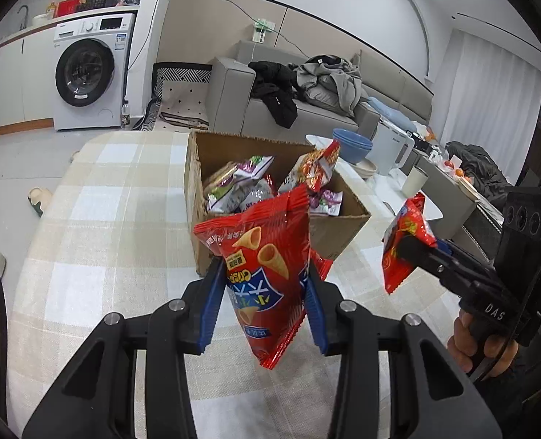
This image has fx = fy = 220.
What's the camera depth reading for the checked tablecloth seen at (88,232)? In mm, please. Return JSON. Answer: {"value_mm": 287}
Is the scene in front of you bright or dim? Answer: Bright
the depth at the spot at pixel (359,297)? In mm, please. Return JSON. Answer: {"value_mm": 360}
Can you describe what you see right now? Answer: A black gripper holds a shiny red snack bag over a table with a pale checked cover, in front of an open cardboard box of snack packets, while a second gripper at the right holds another red bag and a room with a washing machine and a sofa is behind.
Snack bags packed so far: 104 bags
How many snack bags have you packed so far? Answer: 104 bags
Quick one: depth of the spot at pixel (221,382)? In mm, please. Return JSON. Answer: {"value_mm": 212}
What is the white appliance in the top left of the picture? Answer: A front-loading washing machine
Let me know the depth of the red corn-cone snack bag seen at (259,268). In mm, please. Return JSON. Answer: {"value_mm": 103}
